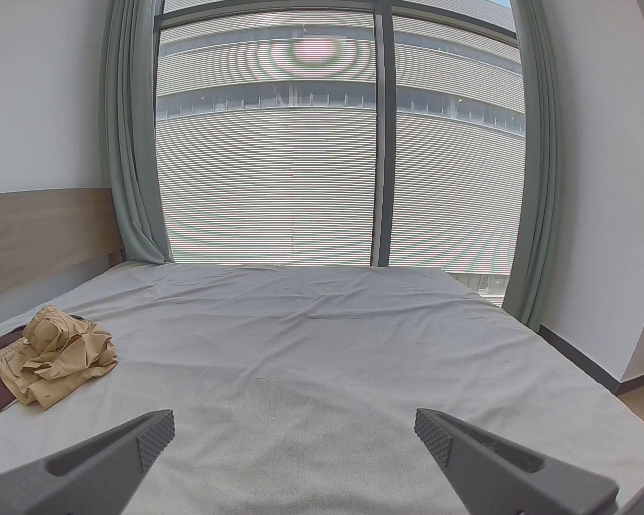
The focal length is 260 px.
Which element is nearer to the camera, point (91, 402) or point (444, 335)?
point (91, 402)

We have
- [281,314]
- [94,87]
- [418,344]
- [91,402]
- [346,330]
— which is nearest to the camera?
[91,402]

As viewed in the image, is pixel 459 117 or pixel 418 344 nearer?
pixel 418 344

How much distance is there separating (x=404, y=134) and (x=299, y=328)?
1.255m

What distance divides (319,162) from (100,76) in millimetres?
1514

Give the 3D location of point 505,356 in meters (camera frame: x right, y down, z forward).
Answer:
(0.503, 0.254, 0.596)

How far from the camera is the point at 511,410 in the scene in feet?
1.308

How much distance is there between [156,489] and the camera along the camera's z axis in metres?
0.228

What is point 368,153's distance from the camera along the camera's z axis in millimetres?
1530

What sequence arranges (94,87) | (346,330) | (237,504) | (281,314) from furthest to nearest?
(94,87)
(281,314)
(346,330)
(237,504)

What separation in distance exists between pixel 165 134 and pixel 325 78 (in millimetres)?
1026

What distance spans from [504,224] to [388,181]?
84.6 centimetres

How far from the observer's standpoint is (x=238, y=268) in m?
1.360

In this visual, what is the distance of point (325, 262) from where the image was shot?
162.6 centimetres

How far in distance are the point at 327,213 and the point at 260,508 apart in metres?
1.464

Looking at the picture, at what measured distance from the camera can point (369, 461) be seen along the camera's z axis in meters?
0.315

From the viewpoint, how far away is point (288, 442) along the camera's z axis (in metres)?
0.347

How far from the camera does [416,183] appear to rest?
1.466 metres

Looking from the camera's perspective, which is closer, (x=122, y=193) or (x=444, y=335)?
(x=444, y=335)

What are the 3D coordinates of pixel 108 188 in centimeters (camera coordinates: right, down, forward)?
(-126.8, -45.0, 124.4)

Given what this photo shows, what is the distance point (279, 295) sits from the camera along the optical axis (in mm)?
992

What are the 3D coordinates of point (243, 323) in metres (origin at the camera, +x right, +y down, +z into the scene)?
(-0.236, 0.196, 0.742)

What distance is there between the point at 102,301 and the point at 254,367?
2.442ft
